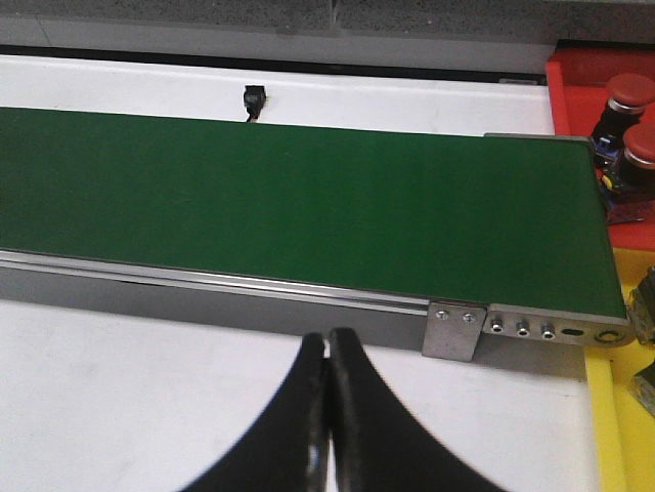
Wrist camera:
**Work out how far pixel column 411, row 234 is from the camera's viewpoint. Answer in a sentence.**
In this image, the depth of pixel column 411, row 234 is roughly 32.8 centimeters.

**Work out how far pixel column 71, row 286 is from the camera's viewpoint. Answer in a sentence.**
In this image, the depth of pixel column 71, row 286 is roughly 36.2 centimeters.

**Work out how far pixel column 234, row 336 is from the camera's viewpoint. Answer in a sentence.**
In this image, the depth of pixel column 234, row 336 is roughly 36.9 centimeters.

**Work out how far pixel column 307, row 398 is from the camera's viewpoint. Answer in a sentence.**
In this image, the depth of pixel column 307, row 398 is roughly 8.4 centimeters.

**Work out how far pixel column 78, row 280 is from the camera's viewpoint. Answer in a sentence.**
In this image, the depth of pixel column 78, row 280 is roughly 35.3 centimeters.

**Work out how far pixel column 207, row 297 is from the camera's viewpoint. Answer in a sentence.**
In this image, the depth of pixel column 207, row 297 is roughly 34.2 centimeters.

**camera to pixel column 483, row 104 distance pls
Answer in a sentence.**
Pixel column 483, row 104 is at a depth of 51.9 centimeters.

